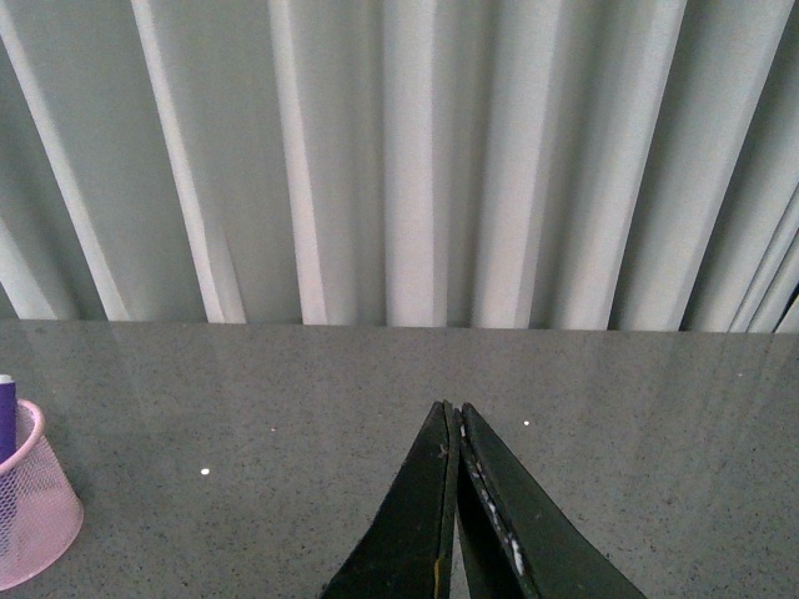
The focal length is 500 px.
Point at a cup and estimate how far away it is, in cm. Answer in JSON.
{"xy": [31, 530], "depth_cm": 32.5}
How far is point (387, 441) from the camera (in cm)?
45.1
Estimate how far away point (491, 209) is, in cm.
55.1
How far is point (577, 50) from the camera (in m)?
0.473
